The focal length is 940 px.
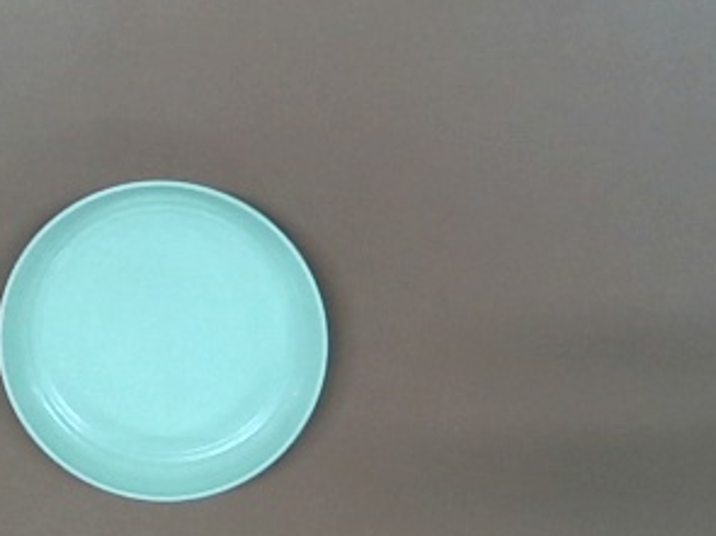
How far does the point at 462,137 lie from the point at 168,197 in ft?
0.588

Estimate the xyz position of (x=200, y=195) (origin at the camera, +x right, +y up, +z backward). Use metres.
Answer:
(-0.094, 0.043, -0.549)

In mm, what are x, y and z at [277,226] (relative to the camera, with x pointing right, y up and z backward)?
(-50, 25, -574)

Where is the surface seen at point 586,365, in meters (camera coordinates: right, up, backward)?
(0.141, -0.061, -0.609)

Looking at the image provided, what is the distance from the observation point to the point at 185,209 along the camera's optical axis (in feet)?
1.821

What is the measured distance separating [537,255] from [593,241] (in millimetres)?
35

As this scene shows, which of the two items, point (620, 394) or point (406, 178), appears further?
point (620, 394)

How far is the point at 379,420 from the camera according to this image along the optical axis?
0.602m

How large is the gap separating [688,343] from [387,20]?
0.274m

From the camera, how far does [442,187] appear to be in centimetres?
58.0

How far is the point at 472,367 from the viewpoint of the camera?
1.975 feet

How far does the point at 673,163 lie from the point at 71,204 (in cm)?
36.5

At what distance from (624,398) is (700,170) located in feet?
0.485

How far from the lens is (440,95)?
1.869 feet

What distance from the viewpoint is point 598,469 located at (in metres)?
0.622

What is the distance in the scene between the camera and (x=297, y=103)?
0.562 metres

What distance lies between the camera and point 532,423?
2.008 feet

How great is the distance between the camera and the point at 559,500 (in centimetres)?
62.4

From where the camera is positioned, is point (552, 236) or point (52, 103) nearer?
point (52, 103)

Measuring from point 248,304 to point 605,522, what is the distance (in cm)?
27.4
